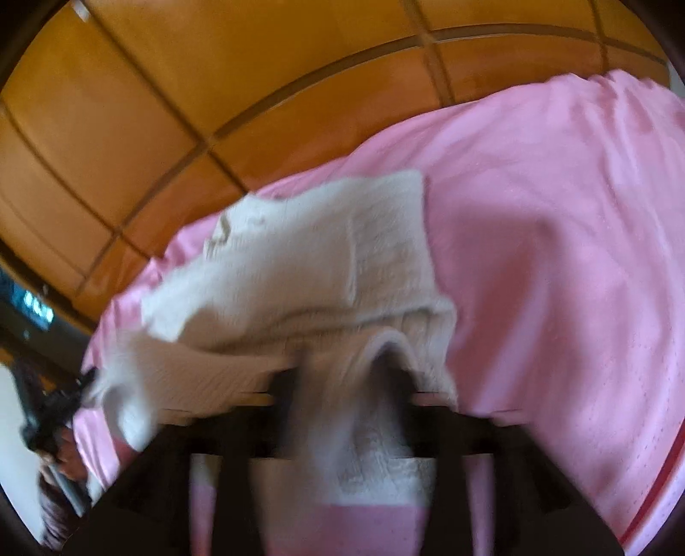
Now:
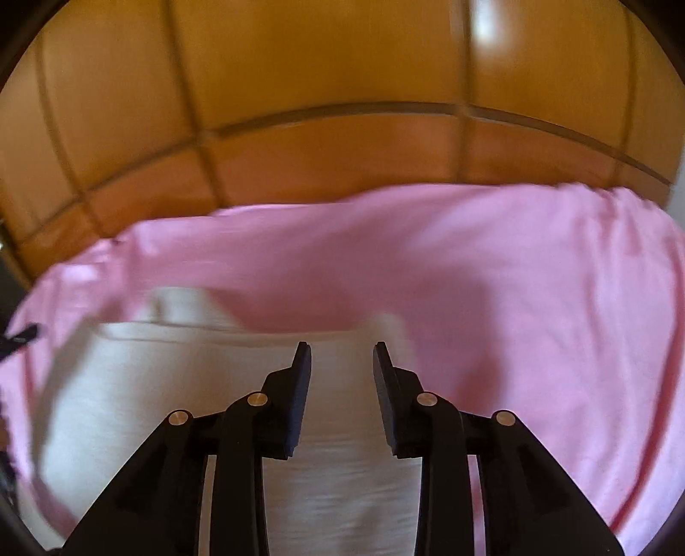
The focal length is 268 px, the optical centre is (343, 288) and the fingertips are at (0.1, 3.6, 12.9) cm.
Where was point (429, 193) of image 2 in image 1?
[424, 121]
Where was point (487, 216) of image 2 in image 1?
[482, 124]
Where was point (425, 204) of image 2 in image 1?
[421, 132]
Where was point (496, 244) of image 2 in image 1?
[496, 147]
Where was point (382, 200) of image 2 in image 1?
[381, 140]
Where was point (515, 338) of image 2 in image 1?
[535, 227]
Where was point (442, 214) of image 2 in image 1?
[438, 136]
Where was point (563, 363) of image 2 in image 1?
[592, 243]
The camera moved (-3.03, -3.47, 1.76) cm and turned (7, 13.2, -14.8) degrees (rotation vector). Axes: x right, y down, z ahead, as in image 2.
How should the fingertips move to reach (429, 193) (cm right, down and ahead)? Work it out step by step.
Same point in image 1: (424, 121)
Lens distortion: too large to triangulate
Depth ≈ 31.4 cm
Right of the camera ≈ 10.9 cm
Down from the camera ≈ -12.1 cm
From the fingertips = (right, down, depth) - fingertips = (10.9, -12.1, 31.4) - (0.1, 3.6, 12.9) = (10.8, -15.7, 18.5) cm
If I closed now, would that point be between the fingertips? no
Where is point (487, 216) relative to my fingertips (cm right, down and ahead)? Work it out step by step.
Same point in image 1: (482, 124)
Lens distortion: too large to triangulate
Depth ≈ 28.0 cm
Right of the camera ≈ 17.2 cm
Down from the camera ≈ -8.7 cm
From the fingertips = (right, down, depth) - fingertips = (17.2, -8.7, 28.0) - (0.1, 3.6, 12.9) = (17.1, -12.3, 15.1) cm
If I closed now, would that point be between the fingertips? no
